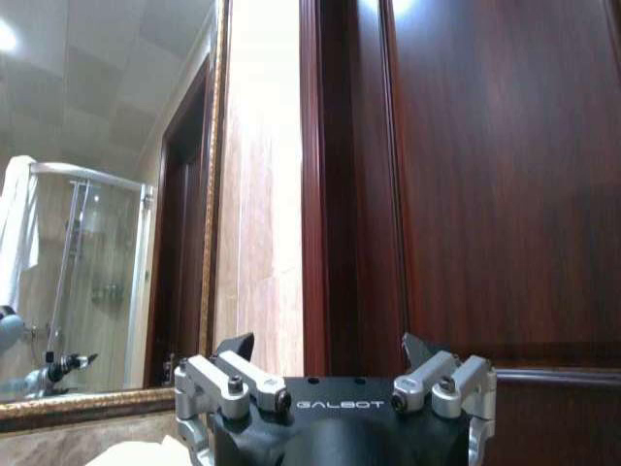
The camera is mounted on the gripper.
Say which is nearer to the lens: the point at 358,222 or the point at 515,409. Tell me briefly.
The point at 515,409 is the nearer one.
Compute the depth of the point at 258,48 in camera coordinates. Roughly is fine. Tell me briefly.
Estimated at 893 millimetres.
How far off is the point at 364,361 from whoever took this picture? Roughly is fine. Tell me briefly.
Approximately 684 millimetres.
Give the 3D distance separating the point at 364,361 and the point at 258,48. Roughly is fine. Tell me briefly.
I'd say 693 millimetres.
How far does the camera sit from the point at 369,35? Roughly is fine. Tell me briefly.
Depth: 800 millimetres.
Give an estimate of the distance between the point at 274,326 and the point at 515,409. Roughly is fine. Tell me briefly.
That's roughly 537 millimetres.
